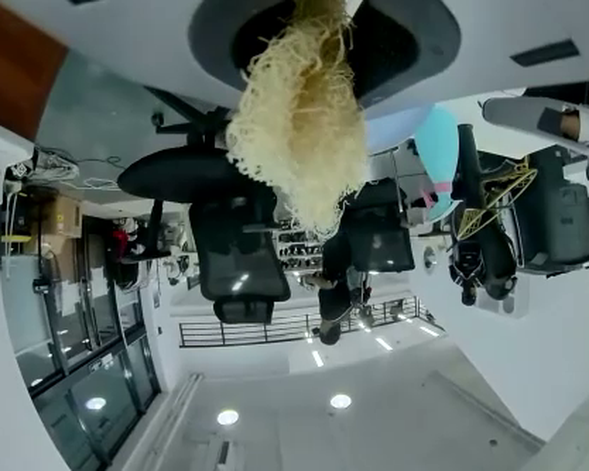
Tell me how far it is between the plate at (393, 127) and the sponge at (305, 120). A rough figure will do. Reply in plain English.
The distance is about 34cm.
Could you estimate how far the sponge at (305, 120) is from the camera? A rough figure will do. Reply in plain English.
Maybe 7cm.
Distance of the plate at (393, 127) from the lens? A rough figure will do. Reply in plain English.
That's 33cm.
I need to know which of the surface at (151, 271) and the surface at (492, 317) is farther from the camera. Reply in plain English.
It would be the surface at (151, 271).
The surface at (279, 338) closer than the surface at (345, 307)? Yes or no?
No.
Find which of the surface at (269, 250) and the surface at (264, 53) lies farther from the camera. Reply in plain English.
My answer is the surface at (269, 250).
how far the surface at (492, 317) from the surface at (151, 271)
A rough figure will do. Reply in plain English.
Roughly 632cm.
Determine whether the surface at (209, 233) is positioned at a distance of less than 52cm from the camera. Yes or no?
No.
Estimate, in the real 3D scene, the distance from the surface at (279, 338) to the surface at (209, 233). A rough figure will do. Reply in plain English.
About 539cm apart.
